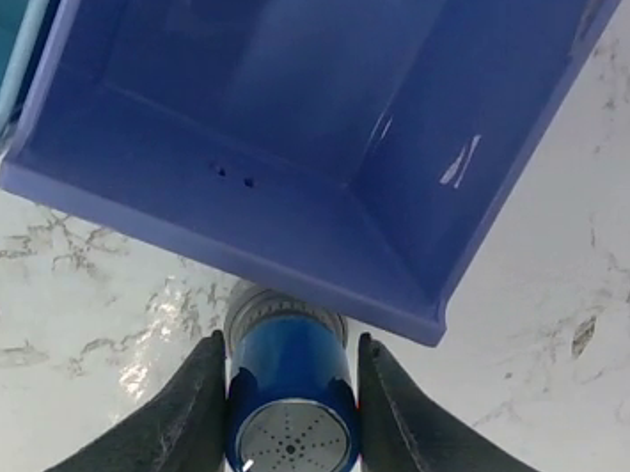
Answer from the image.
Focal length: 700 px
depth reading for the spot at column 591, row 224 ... 20 cm
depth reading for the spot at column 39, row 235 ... 18 cm
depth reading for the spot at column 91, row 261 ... 18 cm
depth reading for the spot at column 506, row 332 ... 21 cm
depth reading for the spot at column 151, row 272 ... 19 cm
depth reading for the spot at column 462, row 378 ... 21 cm
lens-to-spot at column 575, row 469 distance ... 23 cm
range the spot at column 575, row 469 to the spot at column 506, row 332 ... 6 cm
